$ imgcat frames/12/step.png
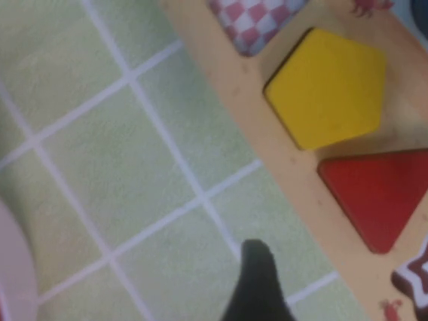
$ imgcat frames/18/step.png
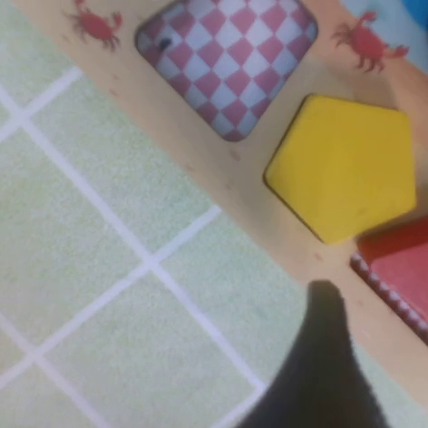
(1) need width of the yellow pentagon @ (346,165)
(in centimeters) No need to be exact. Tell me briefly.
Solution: 4 cm or so.
